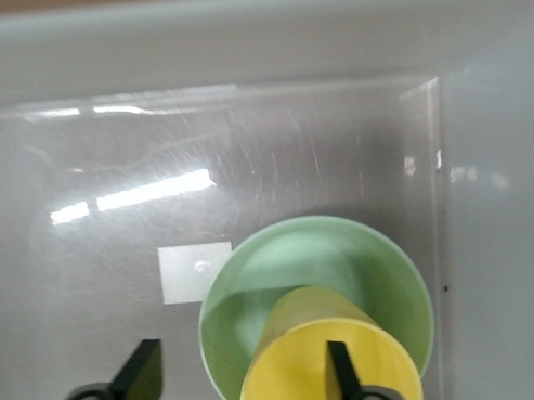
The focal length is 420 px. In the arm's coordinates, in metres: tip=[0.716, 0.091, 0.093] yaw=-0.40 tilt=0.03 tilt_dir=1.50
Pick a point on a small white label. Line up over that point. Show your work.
Small white label: pixel (192, 272)
Spot straight below the gripper: (242, 374)
Gap right in the picture ≈ -0.037 m
Gap up in the picture ≈ 0.023 m
Picture right, in the arm's axes = (cos(yaw), sin(yaw)) = (cos(-0.40), sin(-0.40)) = (0.921, -0.389)
Picture up, in the arm's axes = (-sin(yaw), cos(yaw)) = (0.389, 0.921)
Move = gap right × picture right + gap up × picture up = -0.037 × (0.921, -0.389) + 0.023 × (0.389, 0.921) = (-0.025, 0.036) m
Goal = tip + move = (0.716, 0.091) + (-0.025, 0.036) = (0.691, 0.127) m
Distance to move = √((-0.025)² + 0.036²) = 0.044 m
Lined up before moving (within 0.02 m)? 0.044 ≥ 0.02, so no
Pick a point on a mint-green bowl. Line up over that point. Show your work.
Mint-green bowl: pixel (298, 279)
Spot straight below the gripper: (242, 374)
Gap right in the picture ≈ 0.028 m
Gap up in the picture ≈ 0.018 m
Picture right, in the arm's axes = (cos(yaw), sin(yaw)) = (cos(-0.40), sin(-0.40)) = (0.921, -0.389)
Picture up, in the arm's axes = (-sin(yaw), cos(yaw)) = (0.389, 0.921)
Move = gap right × picture right + gap up × picture up = 0.028 × (0.921, -0.389) + 0.018 × (0.389, 0.921) = (0.033, 0.006) m
Goal = tip + move = (0.716, 0.091) + (0.033, 0.006) = (0.749, 0.097) m
Distance to move = √(0.033² + 0.006²) = 0.034 m
Lined up before moving (within 0.02 m)? 0.034 ≥ 0.02, so no
